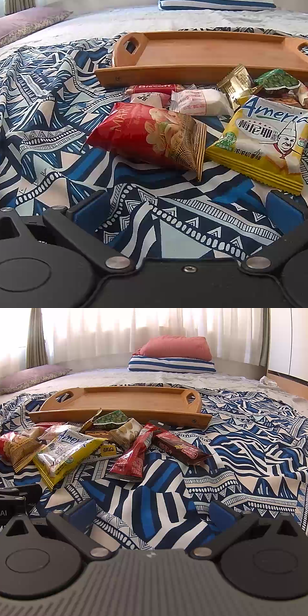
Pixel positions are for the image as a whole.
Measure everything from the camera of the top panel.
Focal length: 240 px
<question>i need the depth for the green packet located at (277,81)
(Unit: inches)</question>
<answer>It's 9.8 inches away.</answer>
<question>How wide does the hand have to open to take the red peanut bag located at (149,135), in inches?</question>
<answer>Somewhere near 1.6 inches.</answer>
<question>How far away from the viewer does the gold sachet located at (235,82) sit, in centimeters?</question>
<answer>Roughly 26.9 centimeters from the viewpoint.</answer>
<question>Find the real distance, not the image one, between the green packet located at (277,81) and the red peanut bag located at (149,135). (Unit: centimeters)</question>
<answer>16.6 centimeters</answer>
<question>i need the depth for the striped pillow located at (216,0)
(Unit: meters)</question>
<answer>It's roughly 1.118 meters from the lens.</answer>
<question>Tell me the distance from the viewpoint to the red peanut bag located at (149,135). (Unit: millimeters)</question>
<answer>Approximately 158 millimeters.</answer>
